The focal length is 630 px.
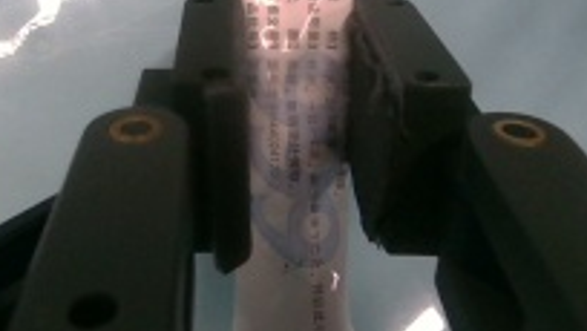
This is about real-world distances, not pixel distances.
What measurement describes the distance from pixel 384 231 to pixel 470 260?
0.037 ft

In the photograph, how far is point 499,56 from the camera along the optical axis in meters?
0.117

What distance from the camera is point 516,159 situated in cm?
7.4

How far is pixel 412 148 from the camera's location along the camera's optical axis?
0.080 meters

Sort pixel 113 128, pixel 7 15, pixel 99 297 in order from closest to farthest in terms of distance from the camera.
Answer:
pixel 99 297 → pixel 113 128 → pixel 7 15

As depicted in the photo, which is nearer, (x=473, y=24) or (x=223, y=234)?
(x=223, y=234)

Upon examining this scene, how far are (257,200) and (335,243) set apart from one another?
0.045 feet

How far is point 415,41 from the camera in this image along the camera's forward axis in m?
0.084

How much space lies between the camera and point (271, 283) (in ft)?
0.327

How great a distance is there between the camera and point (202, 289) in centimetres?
10.7

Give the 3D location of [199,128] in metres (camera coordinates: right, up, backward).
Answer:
(-0.012, 0.005, -0.080)

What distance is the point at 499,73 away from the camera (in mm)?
118

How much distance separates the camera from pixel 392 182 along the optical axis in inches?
3.23

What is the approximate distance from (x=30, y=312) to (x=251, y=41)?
49 mm

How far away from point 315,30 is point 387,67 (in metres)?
0.013

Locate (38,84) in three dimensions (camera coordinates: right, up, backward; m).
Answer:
(-0.044, 0.014, -0.104)

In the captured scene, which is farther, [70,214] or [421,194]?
[421,194]

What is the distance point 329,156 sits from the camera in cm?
9.3

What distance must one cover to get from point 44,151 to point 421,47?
0.216 feet

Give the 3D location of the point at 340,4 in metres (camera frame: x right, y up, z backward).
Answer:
(0.007, 0.023, -0.086)

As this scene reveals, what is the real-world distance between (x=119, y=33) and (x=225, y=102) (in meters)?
0.040

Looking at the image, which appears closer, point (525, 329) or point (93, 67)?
point (525, 329)

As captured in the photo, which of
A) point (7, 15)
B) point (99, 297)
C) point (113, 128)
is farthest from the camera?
point (7, 15)
